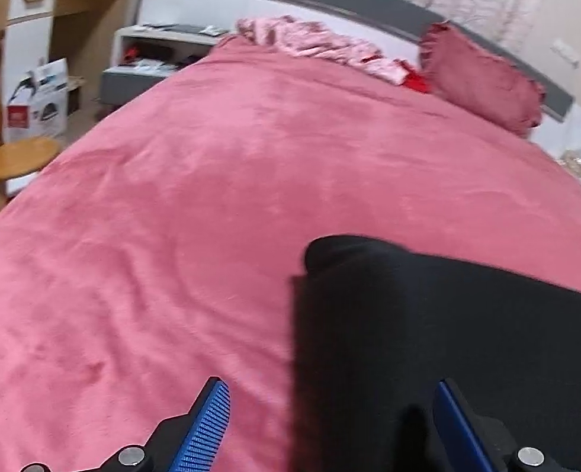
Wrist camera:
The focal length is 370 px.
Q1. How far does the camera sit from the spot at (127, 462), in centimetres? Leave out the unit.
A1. 6.5

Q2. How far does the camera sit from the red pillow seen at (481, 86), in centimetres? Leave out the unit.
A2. 149.5

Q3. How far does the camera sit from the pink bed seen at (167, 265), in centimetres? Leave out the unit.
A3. 24.5

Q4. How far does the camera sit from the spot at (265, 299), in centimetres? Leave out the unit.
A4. 24.0

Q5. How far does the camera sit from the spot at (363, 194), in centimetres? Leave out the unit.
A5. 39.6

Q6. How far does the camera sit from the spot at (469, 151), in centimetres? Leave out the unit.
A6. 75.8

